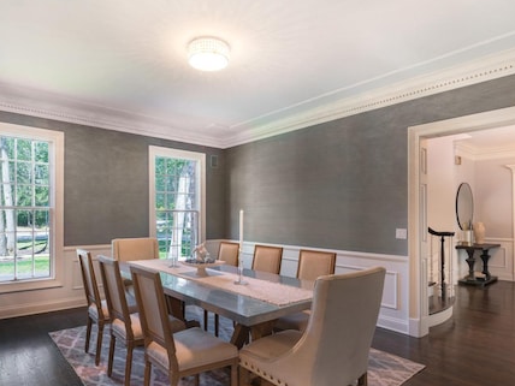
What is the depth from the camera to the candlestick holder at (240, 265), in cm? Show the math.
Edges: (240, 240), (244, 284)
Real size across the line of sight ≈ 37.6 cm
Apparent size = √((244 - 240)² + (284 - 240)²) = 44 px
Focal length ≈ 330 px
Distance from the camera = focal length · real size / apparent size = 330 · 37.6 / 44 = 282.0 cm
